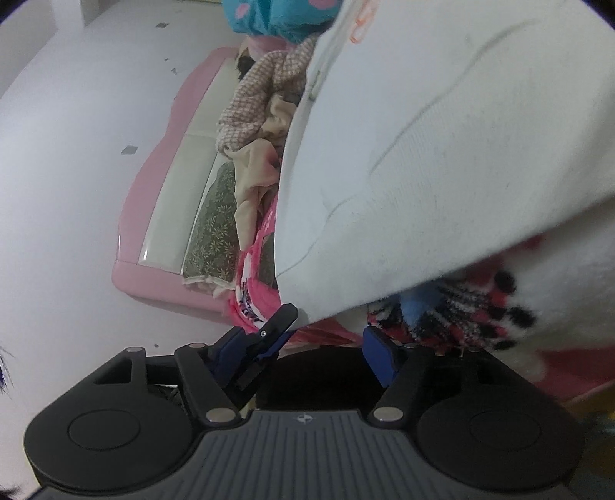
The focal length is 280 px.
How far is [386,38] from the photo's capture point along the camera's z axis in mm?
151

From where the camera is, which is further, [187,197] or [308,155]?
[187,197]

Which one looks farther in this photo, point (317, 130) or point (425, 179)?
point (317, 130)

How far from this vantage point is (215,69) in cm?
127.8

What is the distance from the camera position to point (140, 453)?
0.040m

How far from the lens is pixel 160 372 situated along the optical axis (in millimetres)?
77

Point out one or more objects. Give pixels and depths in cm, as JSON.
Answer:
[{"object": "pink headboard", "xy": [153, 215], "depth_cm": 106.8}]

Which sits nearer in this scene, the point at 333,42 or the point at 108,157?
the point at 333,42

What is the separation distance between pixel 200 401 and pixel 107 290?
122.4 centimetres

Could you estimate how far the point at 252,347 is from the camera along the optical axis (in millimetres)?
197

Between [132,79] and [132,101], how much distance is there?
0.199 metres

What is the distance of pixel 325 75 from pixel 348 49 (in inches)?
4.31

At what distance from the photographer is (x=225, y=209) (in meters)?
0.835

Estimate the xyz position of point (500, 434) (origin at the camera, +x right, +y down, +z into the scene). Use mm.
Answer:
(42, 37, 43)

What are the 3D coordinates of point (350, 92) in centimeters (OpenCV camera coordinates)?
(3.8, -14.4, 20.9)

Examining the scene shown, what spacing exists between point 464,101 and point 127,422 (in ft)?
0.423

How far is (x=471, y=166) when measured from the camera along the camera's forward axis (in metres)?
0.072

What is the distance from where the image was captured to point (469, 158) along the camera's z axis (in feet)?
0.238
